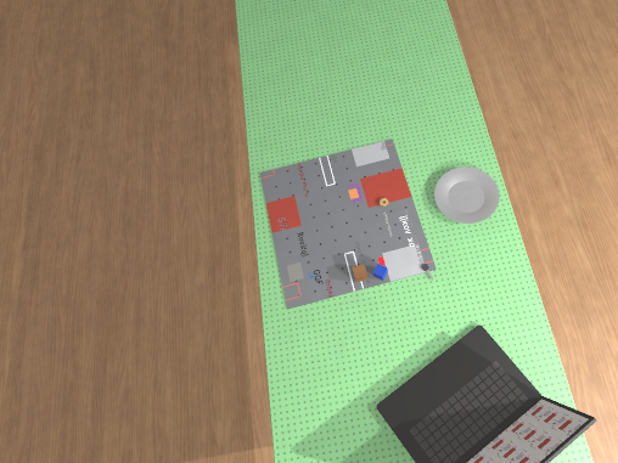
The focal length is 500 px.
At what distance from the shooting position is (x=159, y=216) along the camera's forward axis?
2.24 metres

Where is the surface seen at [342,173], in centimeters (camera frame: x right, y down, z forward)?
(10.0, -16.8, 144.4)

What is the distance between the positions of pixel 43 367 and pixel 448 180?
1.69 meters

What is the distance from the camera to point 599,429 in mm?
1602

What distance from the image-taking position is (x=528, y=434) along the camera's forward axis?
100.4 cm

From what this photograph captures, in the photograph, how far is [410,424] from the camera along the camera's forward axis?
113.0 centimetres

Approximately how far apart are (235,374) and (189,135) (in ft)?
3.70

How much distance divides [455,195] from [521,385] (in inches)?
20.75

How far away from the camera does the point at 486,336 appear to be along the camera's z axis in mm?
1180

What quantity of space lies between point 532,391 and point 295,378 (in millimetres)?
564

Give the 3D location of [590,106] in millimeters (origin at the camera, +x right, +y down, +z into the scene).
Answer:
(1252, -558, 2114)

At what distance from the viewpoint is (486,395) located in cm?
112.4

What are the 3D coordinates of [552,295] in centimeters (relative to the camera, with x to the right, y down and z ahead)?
(92.8, 24.5, 181.1)

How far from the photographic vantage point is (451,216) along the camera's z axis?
1318 mm

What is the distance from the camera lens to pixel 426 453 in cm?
109.9

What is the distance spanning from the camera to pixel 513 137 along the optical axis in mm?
2113
